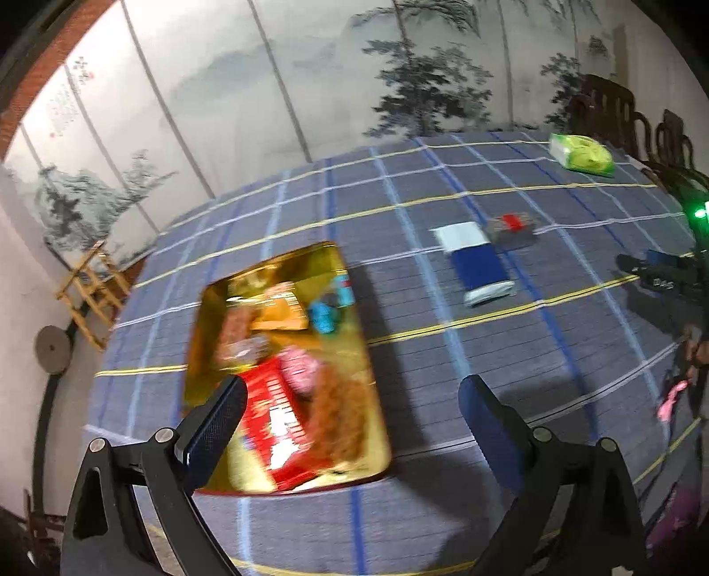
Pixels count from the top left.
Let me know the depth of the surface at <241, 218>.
about 498 millimetres
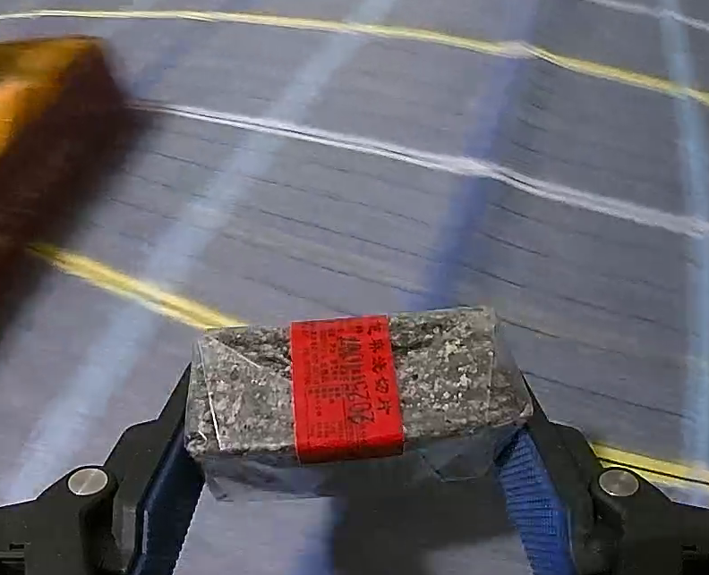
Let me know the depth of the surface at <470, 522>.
about 144 millimetres
